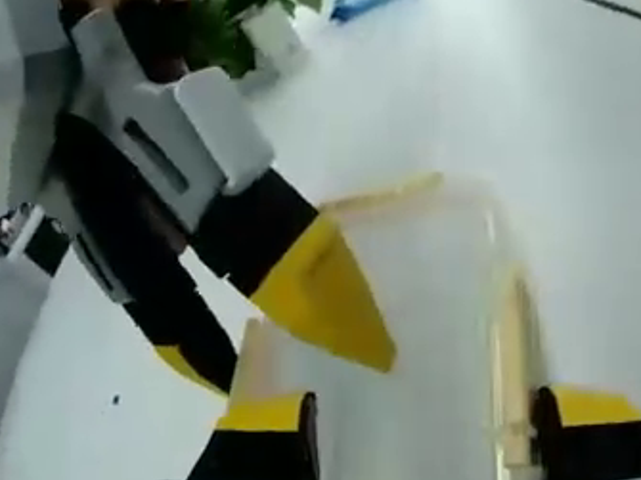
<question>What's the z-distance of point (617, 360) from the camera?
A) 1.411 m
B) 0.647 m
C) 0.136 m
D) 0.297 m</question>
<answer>C</answer>
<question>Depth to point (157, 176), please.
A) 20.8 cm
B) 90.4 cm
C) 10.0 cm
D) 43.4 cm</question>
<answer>C</answer>
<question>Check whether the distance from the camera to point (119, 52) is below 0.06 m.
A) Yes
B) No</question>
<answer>B</answer>
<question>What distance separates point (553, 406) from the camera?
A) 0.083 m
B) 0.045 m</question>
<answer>A</answer>
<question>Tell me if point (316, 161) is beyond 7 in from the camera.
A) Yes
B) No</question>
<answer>A</answer>
